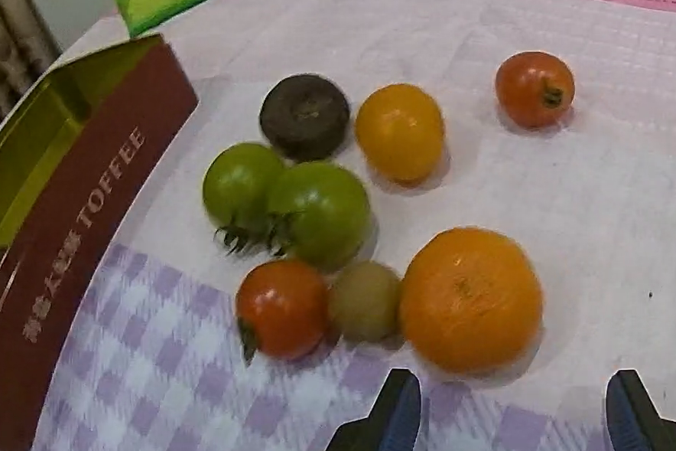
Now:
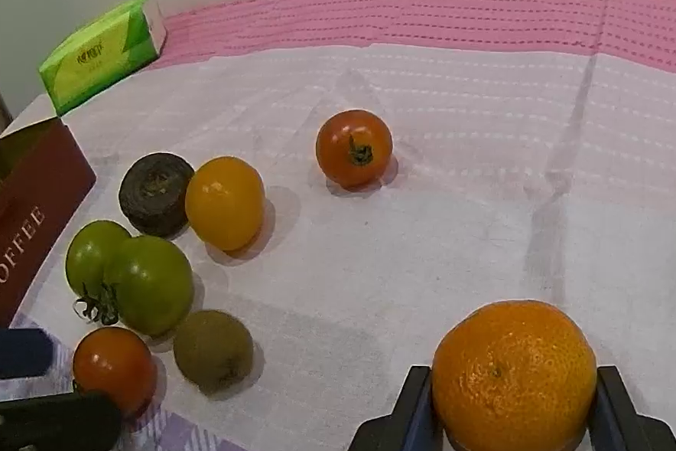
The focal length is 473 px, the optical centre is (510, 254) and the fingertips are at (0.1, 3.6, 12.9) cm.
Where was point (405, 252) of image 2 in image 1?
[598, 196]
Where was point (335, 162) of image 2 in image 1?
[522, 102]
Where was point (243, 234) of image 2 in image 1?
[425, 166]
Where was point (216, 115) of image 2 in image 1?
[344, 41]
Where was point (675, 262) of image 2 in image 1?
out of view
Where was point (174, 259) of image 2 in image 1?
[354, 188]
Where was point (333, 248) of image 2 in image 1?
[523, 186]
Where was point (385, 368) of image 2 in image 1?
[597, 306]
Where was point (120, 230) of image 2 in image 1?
[270, 155]
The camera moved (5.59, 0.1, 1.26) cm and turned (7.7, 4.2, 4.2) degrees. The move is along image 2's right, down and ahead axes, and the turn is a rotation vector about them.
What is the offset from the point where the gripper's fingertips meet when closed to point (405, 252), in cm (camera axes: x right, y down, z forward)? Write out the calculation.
Match in image 1: (598, 196)
Lens distortion: small
Without the rotation = (598, 196) rotated by (-7.7, -4.2, -4.2) degrees = (560, 255)
Parallax in x = 560 - 405 = 155 px
Pixels from centre = 560 - 510 = 50 px
Depth = (focal length × move right - pixels from centre × move ahead) / parallax = (473 × 5.59 - 50 × 1.26) / 155 = (2644.07 - 63) / 155 = 2581.07 / 155 = 16.7 cm
Right of the camera = (x - centre x) × depth / focal length = (405 - 510) × 16.7 / 473 = -3.7 cm
Down from the camera = (y - centre y) × depth / focal length = (252 - 254) × 16.7 / 473 = -0.1 cm
From the fingertips = (right, down, depth) - fingertips = (-3.7, -0.1, 16.7) - (0.1, 3.6, 12.9) = (-3.8, -3.7, 3.8) cm
Between the fingers? no
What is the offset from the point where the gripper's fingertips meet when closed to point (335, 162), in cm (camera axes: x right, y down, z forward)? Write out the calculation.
Match in image 1: (522, 102)
Lens distortion: too large to triangulate
Depth by eye ≈ 17.1 cm
Right of the camera ≈ -6.8 cm
Down from the camera ≈ -3.5 cm
From the fingertips = (right, down, depth) - fingertips = (-6.8, -3.5, 17.1) - (0.1, 3.6, 12.9) = (-6.9, -7.1, 4.2) cm
Between the fingers? no
